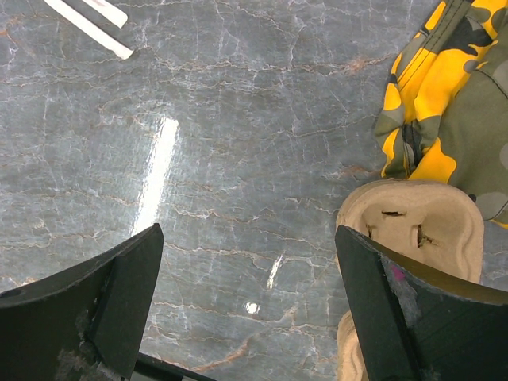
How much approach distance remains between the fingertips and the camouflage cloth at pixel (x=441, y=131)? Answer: 13.1 cm from the fingertips.
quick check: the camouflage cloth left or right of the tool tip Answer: I'd say right.
